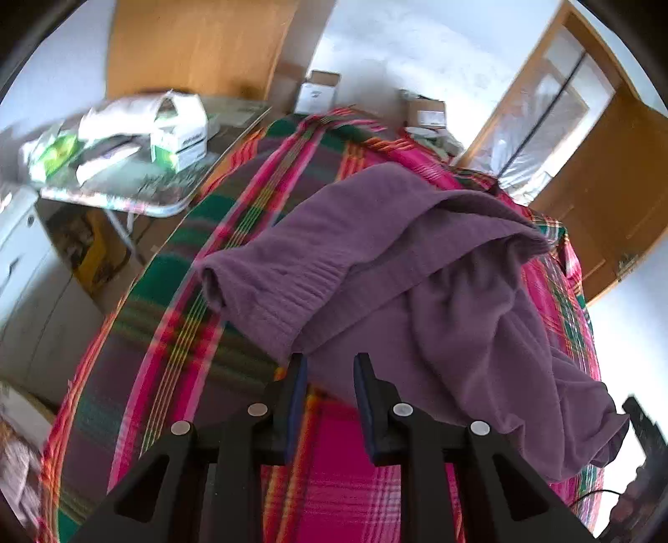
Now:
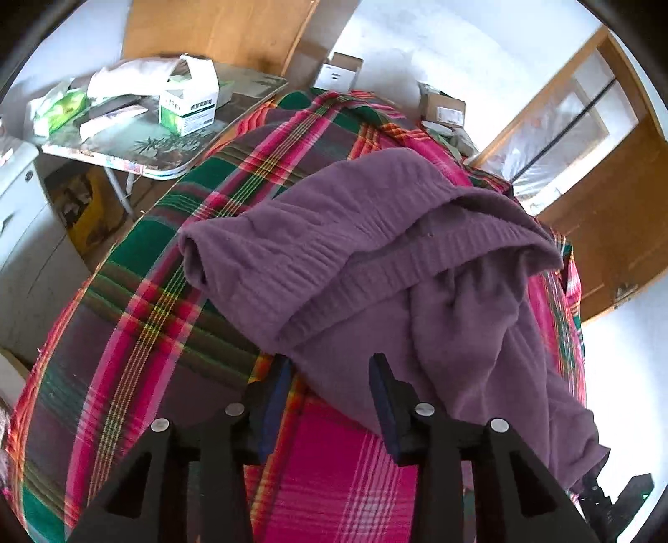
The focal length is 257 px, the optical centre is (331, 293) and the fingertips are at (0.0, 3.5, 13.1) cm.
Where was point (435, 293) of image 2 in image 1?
[431, 292]
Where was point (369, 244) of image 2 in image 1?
[365, 255]
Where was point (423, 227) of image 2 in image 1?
[412, 235]
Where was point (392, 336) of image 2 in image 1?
[395, 336]
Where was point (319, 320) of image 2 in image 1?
[327, 329]
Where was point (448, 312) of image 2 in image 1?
[445, 308]
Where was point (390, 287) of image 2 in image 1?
[388, 293]
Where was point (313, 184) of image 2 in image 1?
[309, 208]
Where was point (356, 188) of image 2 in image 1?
[348, 207]
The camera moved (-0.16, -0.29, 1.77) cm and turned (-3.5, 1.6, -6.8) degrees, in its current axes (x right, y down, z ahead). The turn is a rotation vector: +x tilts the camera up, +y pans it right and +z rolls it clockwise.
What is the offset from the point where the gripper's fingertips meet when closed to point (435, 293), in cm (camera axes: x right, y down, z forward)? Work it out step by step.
Same point in image 1: (431, 292)
Lens distortion: small
With the camera's turn undone = (431, 292) rotated by (3.5, -1.6, 6.8) degrees = (423, 288)
Disparity in x = 423 - 435 = -12 px
Pixels from centre = 423 - 331 = 92 px
Depth = (focal length · move right - pixels from centre · move ahead) / disparity = (257 · (-0.16) - 92 · 1.77) / (-12) = (-41.12 - 162.84) / (-12) = -203.96 / (-12) = 17.0 cm
Right of the camera ≈ 7.3 cm
Down from the camera ≈ 0.0 cm
From the fingertips = (right, down, depth) - fingertips = (7.3, 0.0, 17.0) - (0.0, 3.5, 13.1) = (7.3, -3.5, 3.9) cm
Would closing now pinch that exact spot? no
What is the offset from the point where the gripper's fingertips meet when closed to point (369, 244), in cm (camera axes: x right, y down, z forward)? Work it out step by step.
Same point in image 1: (365, 255)
Lens distortion: small
With the camera's turn undone = (365, 255) rotated by (3.5, -1.6, 6.8) degrees = (363, 243)
Disparity in x = 363 - 369 = -6 px, too small to triangulate
Depth by eye ≈ 14.3 cm
Right of the camera = (x - centre x) · depth / focal length = (369 - 331) · 14.3 / 257 = 2.1 cm
Down from the camera = (y - centre y) · depth / focal length = (244 - 293) · 14.3 / 257 = -2.7 cm
From the fingertips = (right, down, depth) - fingertips = (2.1, -2.7, 14.3) - (0.0, 3.5, 13.1) = (2.1, -6.2, 1.2) cm
Would closing now pinch that exact spot? no
